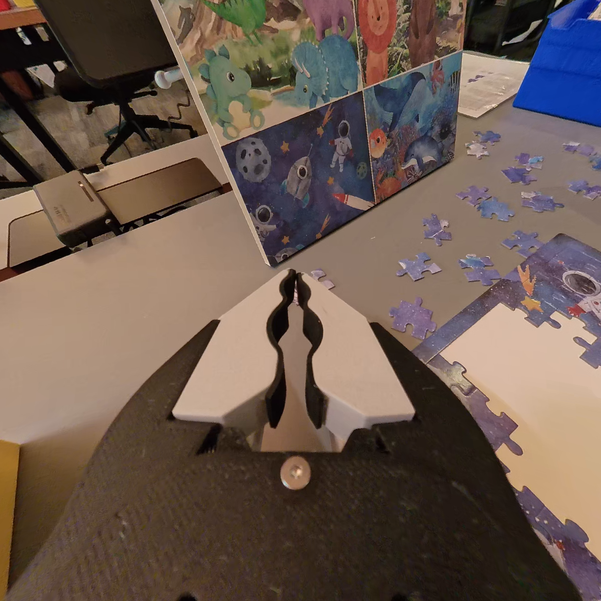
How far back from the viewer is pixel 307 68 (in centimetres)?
20.2

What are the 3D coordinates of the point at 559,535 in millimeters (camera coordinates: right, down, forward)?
(142, 129, 140)

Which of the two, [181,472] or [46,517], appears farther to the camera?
[46,517]

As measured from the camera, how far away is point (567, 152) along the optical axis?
34.1 cm

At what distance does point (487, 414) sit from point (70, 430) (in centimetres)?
29.5

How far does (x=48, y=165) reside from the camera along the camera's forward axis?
1.821m

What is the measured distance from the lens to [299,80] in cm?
20.3

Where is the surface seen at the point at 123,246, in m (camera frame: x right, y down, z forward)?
(-0.201, -0.062, 0.288)

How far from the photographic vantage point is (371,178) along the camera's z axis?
0.281 m

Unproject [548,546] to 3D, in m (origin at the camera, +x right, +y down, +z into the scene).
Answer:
(0.134, 0.133, 0.137)

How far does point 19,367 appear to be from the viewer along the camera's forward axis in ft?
0.699

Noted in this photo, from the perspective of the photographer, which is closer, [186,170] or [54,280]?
[54,280]

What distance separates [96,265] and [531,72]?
2.158 feet

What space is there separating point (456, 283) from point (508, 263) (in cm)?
6.1

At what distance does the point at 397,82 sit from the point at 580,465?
13.45 inches

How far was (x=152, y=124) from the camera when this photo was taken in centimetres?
177.3

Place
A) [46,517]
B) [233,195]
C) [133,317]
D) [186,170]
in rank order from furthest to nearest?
[186,170]
[233,195]
[133,317]
[46,517]

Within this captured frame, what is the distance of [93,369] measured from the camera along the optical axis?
209 mm

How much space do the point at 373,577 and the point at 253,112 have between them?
24.6 cm

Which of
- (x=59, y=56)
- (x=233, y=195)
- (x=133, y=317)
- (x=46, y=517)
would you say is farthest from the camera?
(x=59, y=56)

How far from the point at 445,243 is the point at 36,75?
380.8cm

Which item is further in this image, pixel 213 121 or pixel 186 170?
pixel 186 170

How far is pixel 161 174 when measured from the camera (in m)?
0.369
